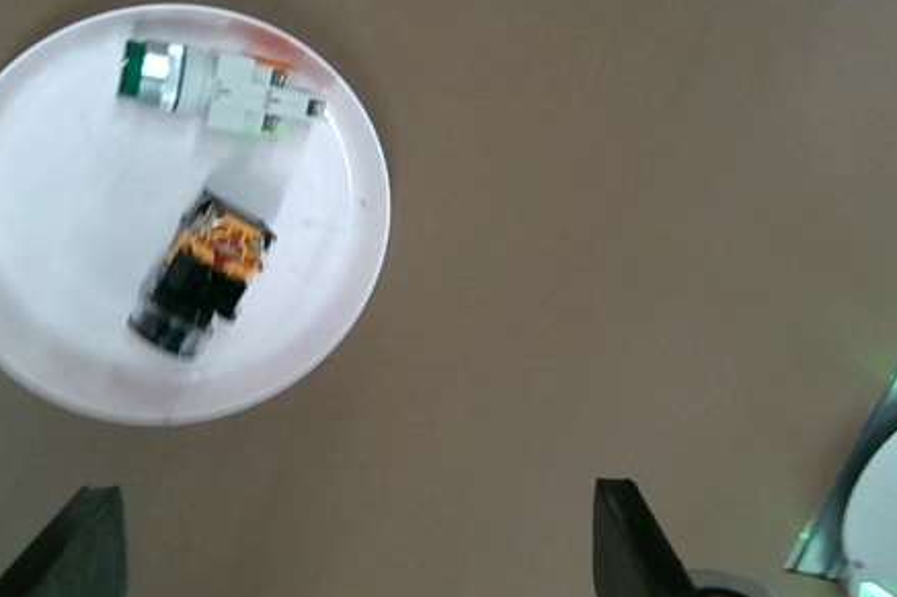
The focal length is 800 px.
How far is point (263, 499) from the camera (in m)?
0.41
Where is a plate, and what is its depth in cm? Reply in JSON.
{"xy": [68, 181], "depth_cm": 33.3}
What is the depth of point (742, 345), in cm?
50.5
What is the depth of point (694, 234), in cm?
46.7
